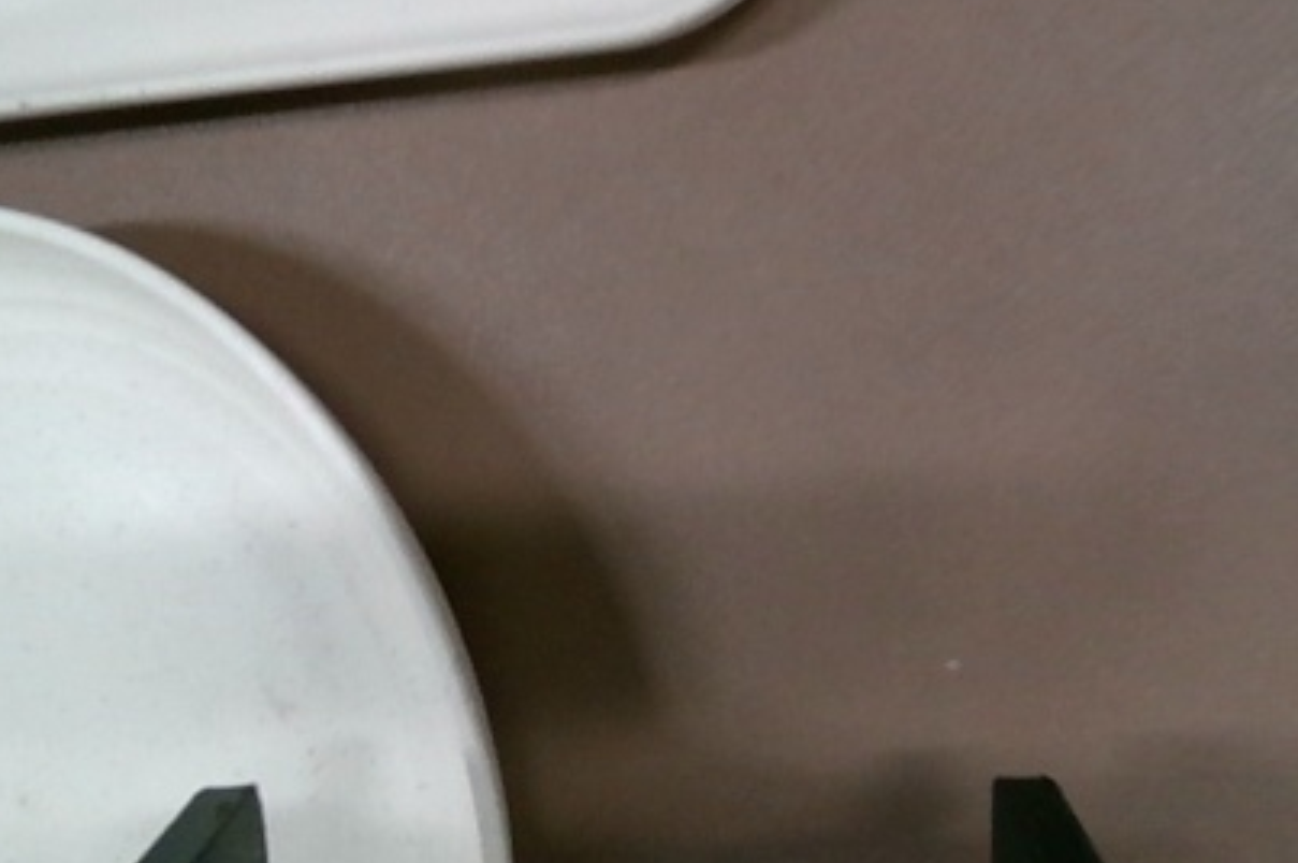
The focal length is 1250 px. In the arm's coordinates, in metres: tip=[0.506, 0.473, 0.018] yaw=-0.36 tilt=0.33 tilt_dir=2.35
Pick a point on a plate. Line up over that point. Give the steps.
Plate: pixel (1, 642)
Where the gripper would land: (669, 771)
Offset right in the image ≈ -0.114 m
Offset up in the image ≈ 0.015 m
Image right, in the arm's axes = (cos(yaw), sin(yaw)) = (cos(-0.36), sin(-0.36)) = (0.936, -0.352)
Image up, in the arm's axes = (-sin(yaw), cos(yaw)) = (0.352, 0.936)
Move = offset right * image right + offset up * image up = -0.114 * (0.936, -0.352) + 0.015 * (0.352, 0.936) = (-0.101, 0.054) m
Goal = tip + move = (0.506, 0.473) + (-0.101, 0.054) = (0.405, 0.527) m
Distance to move = sqrt((-0.101)^2 + 0.054^2) = 0.115 m
Already lined up (within 0.02 m)? 0.115 >= 0.02, so no
